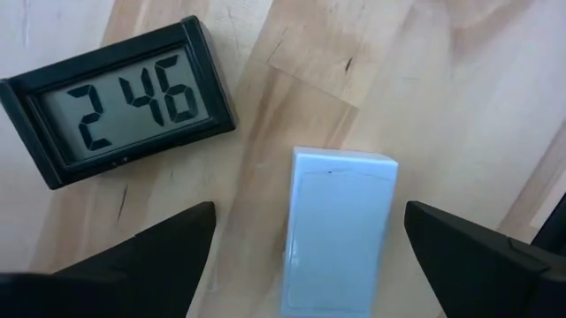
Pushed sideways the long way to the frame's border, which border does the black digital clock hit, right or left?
right
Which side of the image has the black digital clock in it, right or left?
left
